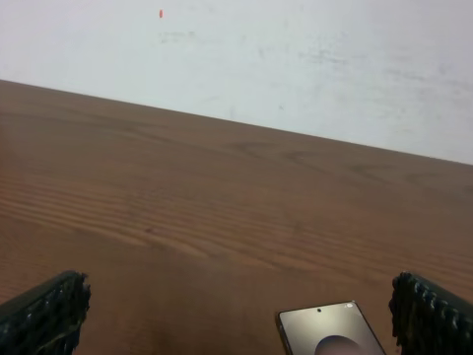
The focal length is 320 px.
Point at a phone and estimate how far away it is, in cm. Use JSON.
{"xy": [326, 329], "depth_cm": 26.1}
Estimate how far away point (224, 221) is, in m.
0.373
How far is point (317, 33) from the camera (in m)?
0.531
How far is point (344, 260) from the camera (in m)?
0.347
